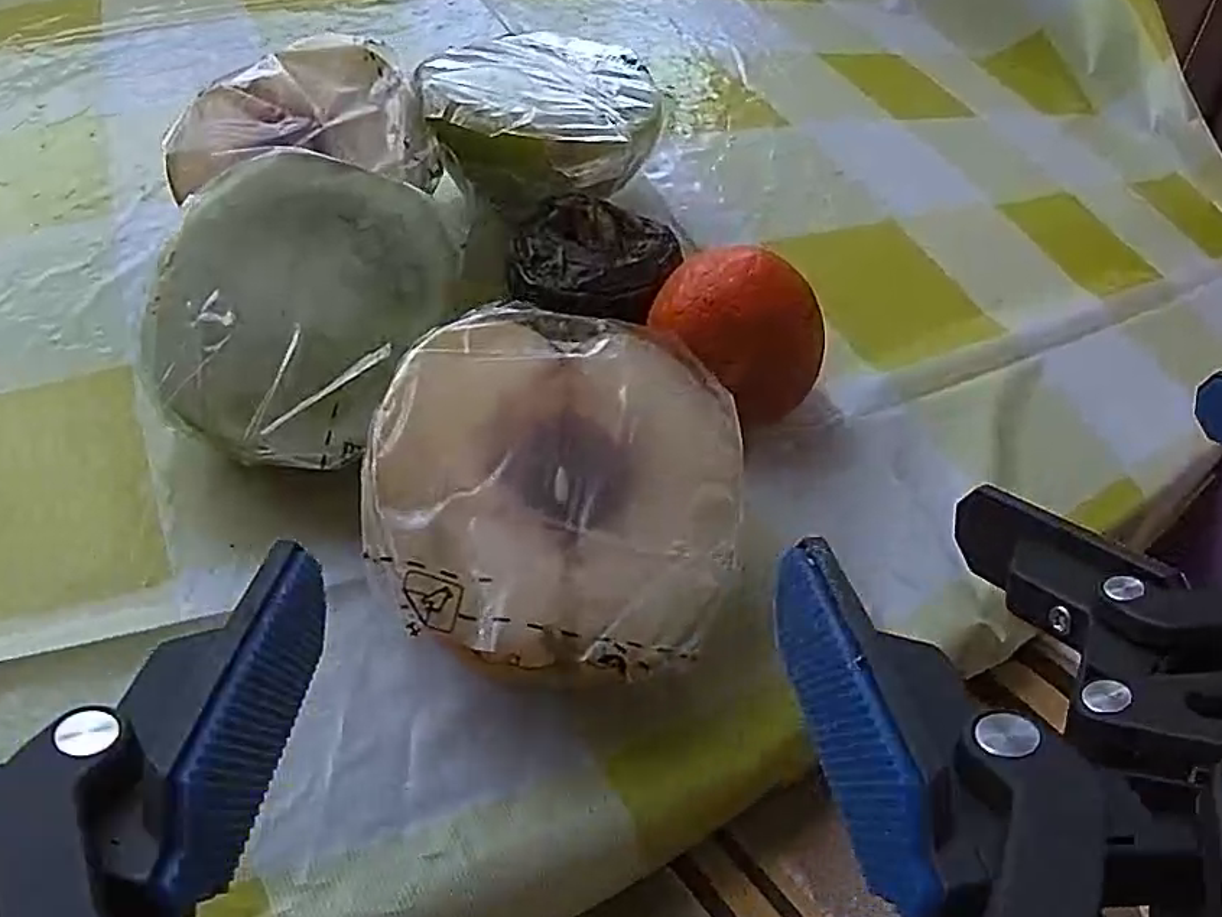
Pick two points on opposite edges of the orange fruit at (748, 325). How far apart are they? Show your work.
Actual size ≈ 3.8 cm
Endpoints: (685, 260), (810, 388)
Size in the image = √((810 - 685)² + (388 - 260)²) = 179 px
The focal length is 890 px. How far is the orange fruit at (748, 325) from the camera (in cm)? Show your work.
Distance from the camera = focal length · actual size / size in the image = 890 · 3.8 / 179 = 18.9 cm
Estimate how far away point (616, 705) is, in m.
0.142
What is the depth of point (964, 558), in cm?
16.0
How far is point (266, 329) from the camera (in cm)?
15.2
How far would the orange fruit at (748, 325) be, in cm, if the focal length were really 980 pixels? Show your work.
Distance from the camera = focal length · actual size / size in the image = 980 · 3.8 / 179 = 20.8 cm
